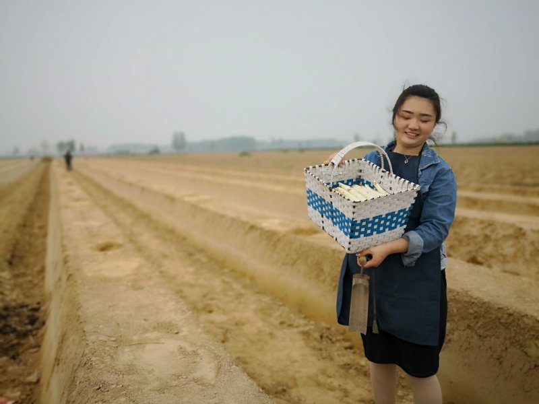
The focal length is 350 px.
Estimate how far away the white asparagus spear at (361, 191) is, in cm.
163.8
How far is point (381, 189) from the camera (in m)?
1.678
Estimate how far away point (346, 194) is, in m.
1.593
